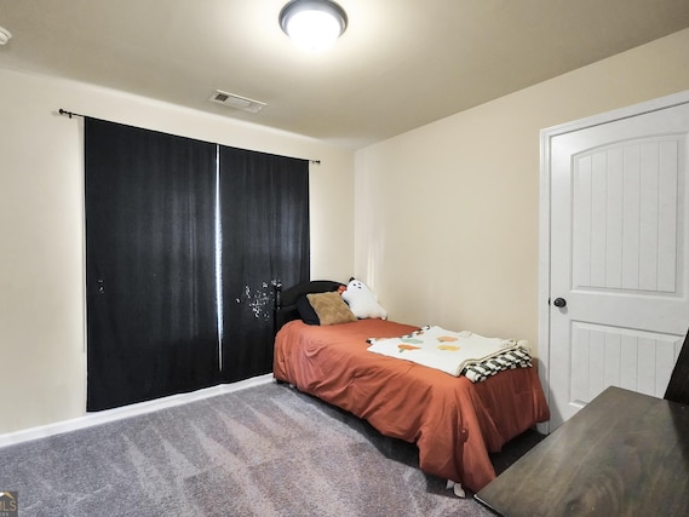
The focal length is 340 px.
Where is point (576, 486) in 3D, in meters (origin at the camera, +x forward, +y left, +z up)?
(0.60, -0.39, -0.39)

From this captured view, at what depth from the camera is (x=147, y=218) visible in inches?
105

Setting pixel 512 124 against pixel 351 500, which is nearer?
pixel 351 500

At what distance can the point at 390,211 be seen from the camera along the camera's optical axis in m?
3.73

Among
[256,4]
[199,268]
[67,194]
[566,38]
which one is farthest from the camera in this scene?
[199,268]

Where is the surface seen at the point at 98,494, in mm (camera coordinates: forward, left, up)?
(1765, 1319, -1264)

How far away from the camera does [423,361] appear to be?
7.13ft

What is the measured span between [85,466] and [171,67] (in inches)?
102

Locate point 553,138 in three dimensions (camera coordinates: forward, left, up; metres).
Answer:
(2.47, -1.46, 0.84)

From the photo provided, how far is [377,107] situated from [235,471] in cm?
286

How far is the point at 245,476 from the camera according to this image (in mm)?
1940

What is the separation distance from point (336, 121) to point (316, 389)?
241 centimetres

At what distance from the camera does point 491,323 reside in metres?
2.85

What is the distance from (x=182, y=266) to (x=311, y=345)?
1.29m

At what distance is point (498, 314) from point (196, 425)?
2483 mm

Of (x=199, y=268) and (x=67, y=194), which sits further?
(x=199, y=268)

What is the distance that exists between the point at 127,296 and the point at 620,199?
3.49m

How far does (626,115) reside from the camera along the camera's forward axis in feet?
7.09

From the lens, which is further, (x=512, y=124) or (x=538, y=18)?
(x=512, y=124)

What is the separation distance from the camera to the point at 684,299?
6.51 feet

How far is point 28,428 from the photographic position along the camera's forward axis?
227 centimetres

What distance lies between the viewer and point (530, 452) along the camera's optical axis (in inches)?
26.7

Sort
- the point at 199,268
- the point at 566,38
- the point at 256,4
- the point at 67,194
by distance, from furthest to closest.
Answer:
the point at 199,268
the point at 67,194
the point at 566,38
the point at 256,4
